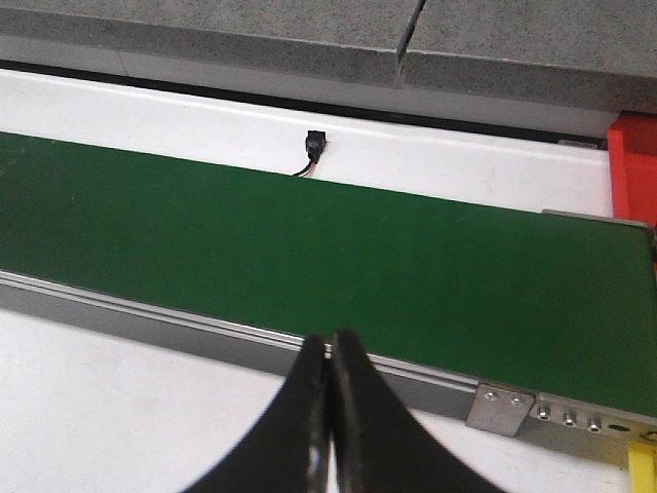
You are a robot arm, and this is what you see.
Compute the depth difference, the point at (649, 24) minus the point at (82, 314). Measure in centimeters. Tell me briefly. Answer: The point at (649, 24) is farther by 9.5 cm.
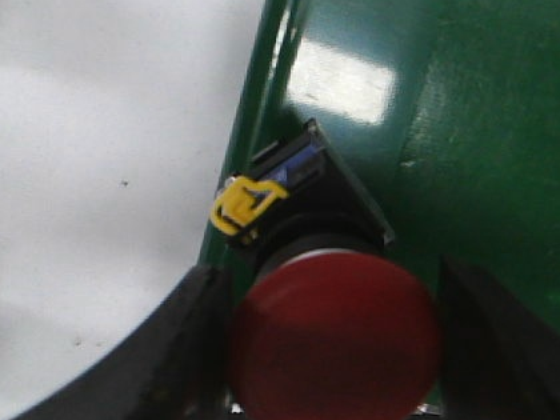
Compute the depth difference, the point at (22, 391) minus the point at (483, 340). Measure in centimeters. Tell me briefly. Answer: The point at (22, 391) is farther by 18.6 cm.
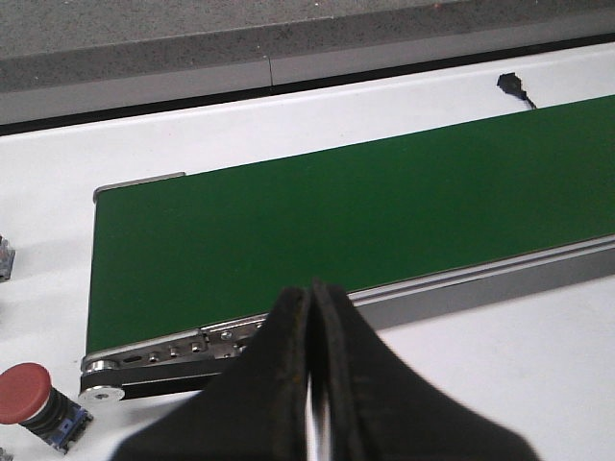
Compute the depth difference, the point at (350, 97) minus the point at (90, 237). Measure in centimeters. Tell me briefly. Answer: The point at (350, 97) is farther by 12.6 cm.
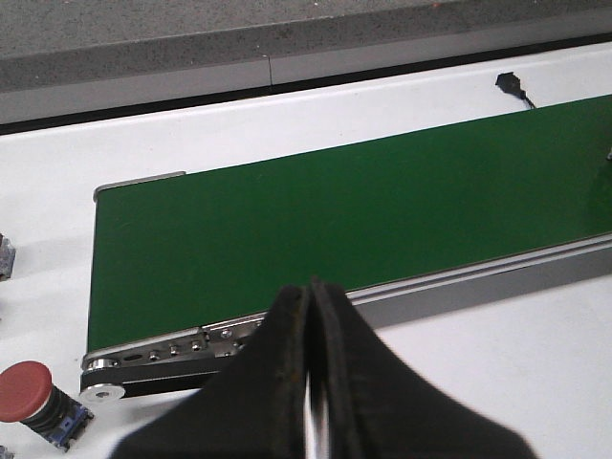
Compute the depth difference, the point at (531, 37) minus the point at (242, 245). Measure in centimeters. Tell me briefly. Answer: The point at (531, 37) is farther by 24.9 cm.
